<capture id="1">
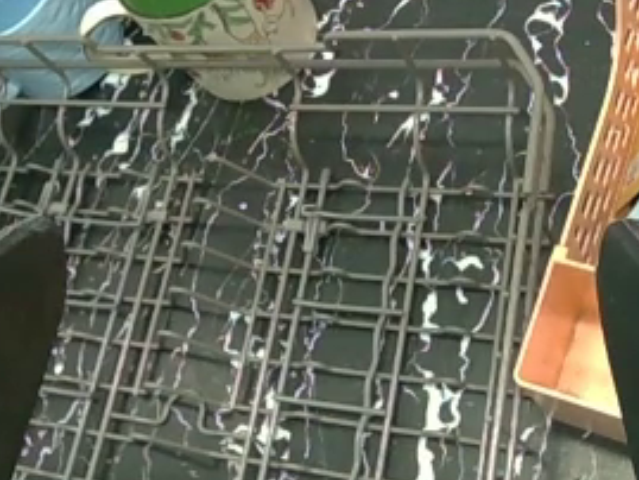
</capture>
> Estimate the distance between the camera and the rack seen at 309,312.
0.588 m
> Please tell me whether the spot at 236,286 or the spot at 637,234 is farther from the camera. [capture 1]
The spot at 236,286
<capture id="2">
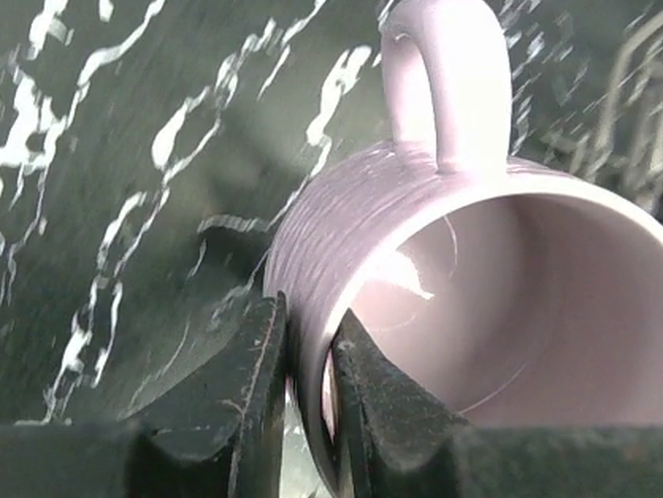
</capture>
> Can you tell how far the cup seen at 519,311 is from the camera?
0.197 m
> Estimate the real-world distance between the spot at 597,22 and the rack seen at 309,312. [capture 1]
0.260 m
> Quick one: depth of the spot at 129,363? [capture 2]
0.272 m
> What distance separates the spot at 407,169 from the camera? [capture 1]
0.596 m
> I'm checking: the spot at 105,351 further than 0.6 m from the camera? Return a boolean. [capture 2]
False
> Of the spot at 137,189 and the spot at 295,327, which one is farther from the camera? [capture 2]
The spot at 137,189
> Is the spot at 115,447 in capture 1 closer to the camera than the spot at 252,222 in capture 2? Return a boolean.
False
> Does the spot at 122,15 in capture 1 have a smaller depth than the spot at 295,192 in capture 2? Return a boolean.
False
